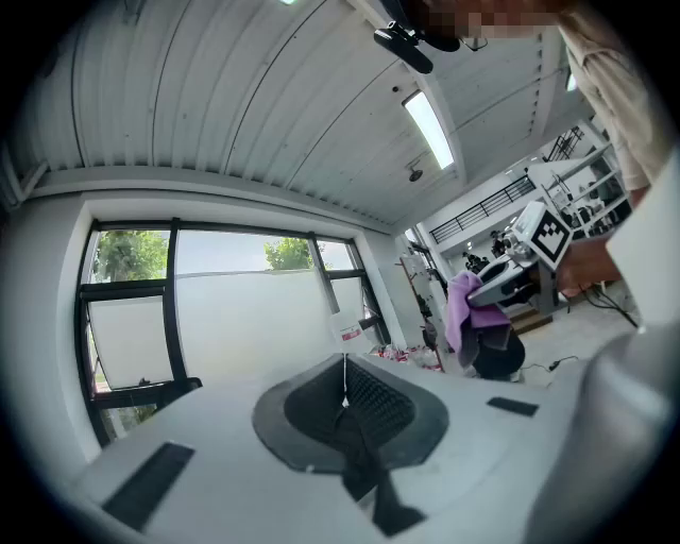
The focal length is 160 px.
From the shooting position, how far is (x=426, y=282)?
9.284ft

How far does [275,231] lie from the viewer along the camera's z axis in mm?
2025

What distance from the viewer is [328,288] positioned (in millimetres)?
2184

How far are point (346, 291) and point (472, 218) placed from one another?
7037 mm

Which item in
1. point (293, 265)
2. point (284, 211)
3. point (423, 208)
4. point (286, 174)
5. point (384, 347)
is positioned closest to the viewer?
point (286, 174)

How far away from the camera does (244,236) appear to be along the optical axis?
174.5 centimetres

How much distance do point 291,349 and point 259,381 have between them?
46.5 centimetres

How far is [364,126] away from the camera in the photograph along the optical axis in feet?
4.318

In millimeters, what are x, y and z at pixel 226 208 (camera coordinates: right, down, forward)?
(-1184, -643, 1381)

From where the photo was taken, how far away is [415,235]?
6748 millimetres

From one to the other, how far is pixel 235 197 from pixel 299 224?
2.972 ft

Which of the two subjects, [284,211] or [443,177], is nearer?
[284,211]

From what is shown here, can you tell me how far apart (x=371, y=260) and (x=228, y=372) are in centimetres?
252.7

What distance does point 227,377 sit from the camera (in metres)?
1.062

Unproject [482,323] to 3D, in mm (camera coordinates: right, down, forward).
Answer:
(232, 87, 205)

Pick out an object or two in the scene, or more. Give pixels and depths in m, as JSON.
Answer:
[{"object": "cloth", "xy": [463, 309], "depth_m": 0.223}]

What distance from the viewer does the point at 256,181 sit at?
5.096 ft

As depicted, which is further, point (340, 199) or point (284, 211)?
point (340, 199)
